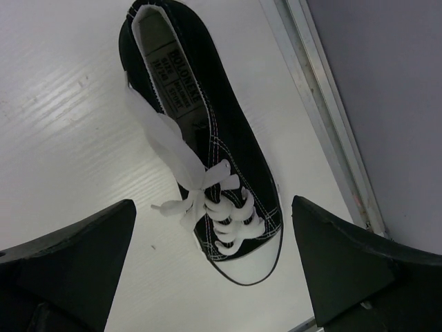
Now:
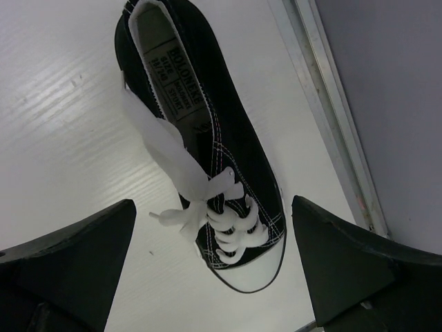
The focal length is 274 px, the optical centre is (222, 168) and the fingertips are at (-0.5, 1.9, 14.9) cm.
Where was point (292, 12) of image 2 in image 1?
[285, 16]
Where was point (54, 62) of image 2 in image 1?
[62, 64]
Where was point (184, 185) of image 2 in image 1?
[183, 174]
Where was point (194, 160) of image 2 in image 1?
[192, 151]
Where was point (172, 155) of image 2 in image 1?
[172, 147]
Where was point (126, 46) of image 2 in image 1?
[129, 48]
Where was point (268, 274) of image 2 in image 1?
[266, 266]
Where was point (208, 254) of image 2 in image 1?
[208, 246]
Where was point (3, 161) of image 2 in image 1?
[14, 158]
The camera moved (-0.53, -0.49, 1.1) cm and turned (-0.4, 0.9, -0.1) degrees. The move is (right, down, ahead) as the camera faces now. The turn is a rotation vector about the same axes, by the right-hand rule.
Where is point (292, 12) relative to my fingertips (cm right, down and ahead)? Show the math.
Match in image 1: (285, 16)
Lens distortion: small
Corrected for the turn = (285, 16) rotated by (0.4, -0.9, 0.1) degrees = (281, 14)
Shift in x = 281 - 292 = -11 px
Pixels from centre = 281 - 222 = 59 px
Depth = (focal length · move right - pixels from centre · move ahead) / shift = (274 · (-0.53) - 59 · 1.1) / (-11) = (-145.22 - 64.9) / (-11) = -210.12 / (-11) = 19.1 cm
Right of the camera ≈ 5.0 cm
Down from the camera ≈ -11.0 cm
Offset = (right, down, depth) - fingertips = (5.0, -11.0, 19.1) - (-0.5, 1.9, 14.9) = (5.5, -12.9, 4.2) cm
Is that point where the fingertips would close? no
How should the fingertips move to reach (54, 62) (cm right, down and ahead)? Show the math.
Match in image 1: (62, 64)
Lens distortion: small
Corrected for the turn = (62, 64) rotated by (0.4, -0.9, 0.1) degrees = (56, 61)
Shift in x = 56 - 54 = 2 px, too small to triangulate
Estimated depth ≈ 17.5 cm
Right of the camera ≈ -10.9 cm
Down from the camera ≈ -6.8 cm
Offset = (right, down, depth) - fingertips = (-10.9, -6.8, 17.5) - (-0.5, 1.9, 14.9) = (-10.4, -8.7, 2.6) cm
Is that point where the fingertips would close? no
